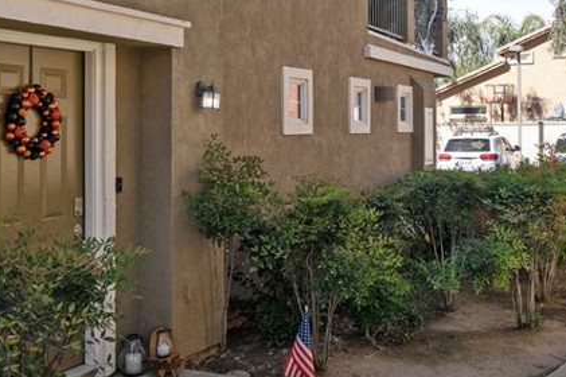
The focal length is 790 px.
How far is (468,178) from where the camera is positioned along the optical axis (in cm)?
891

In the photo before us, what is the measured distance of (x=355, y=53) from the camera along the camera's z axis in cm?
1053

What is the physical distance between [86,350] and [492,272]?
13.1ft

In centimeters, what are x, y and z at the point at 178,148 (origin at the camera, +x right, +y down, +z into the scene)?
(-81, -32, 622)

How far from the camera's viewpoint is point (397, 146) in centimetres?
1241

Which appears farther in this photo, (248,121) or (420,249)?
(420,249)

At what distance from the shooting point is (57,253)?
3494 mm

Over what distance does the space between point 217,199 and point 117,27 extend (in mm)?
1591

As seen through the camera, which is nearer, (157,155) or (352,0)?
(157,155)

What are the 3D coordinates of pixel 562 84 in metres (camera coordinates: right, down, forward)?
(12.52, -4.68, 34.94)

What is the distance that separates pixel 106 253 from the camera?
369 cm

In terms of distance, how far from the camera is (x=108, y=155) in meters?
5.93

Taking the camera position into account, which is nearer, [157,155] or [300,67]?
[157,155]

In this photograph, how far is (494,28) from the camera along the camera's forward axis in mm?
61798

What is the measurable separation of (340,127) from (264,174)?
3.41 m

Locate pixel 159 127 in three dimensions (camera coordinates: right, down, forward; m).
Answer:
(-0.96, -0.48, 6.18)

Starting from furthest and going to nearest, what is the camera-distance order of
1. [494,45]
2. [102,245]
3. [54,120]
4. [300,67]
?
[494,45], [300,67], [54,120], [102,245]

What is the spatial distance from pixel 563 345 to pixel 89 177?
460cm

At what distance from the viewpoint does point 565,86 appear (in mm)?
34883

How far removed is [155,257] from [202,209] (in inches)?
20.3

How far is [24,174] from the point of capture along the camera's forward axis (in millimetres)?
5285

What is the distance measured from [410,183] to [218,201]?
3378 mm

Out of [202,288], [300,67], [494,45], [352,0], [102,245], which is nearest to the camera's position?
[102,245]
